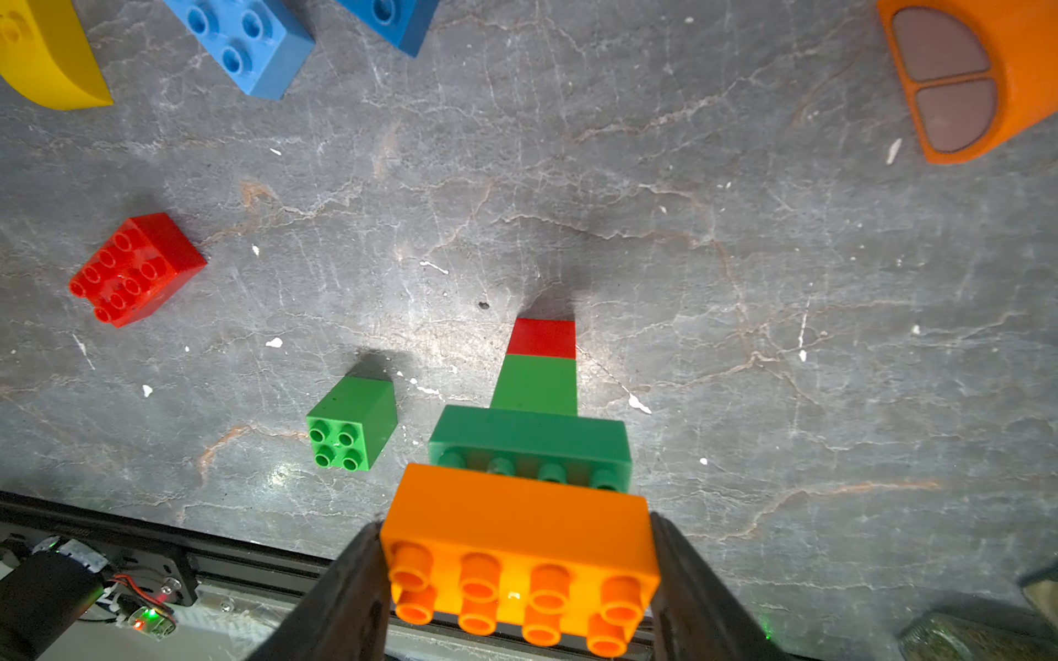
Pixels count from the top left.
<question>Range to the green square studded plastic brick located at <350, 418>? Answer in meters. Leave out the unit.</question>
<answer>0.197</answer>
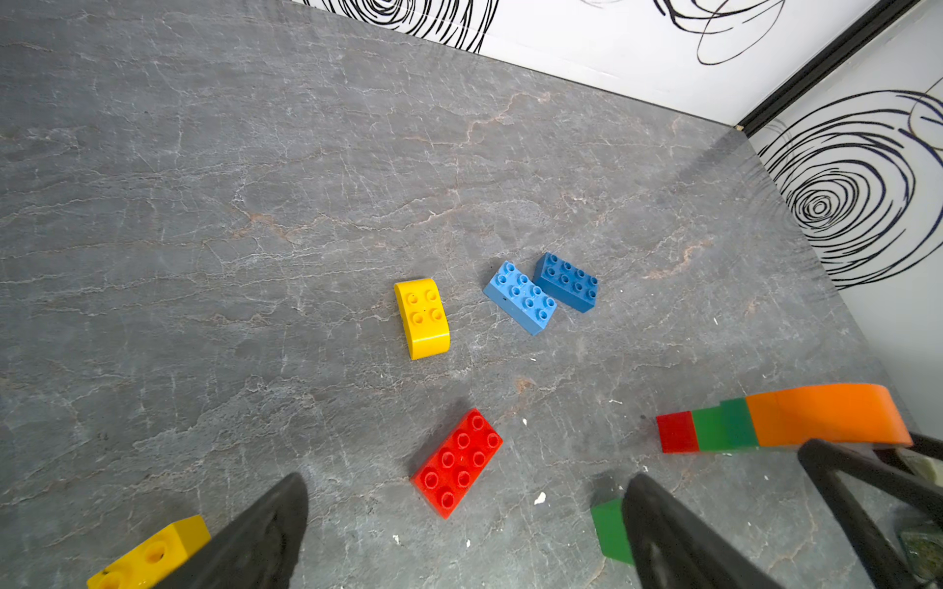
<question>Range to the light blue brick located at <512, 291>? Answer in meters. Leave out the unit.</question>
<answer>0.298</answer>
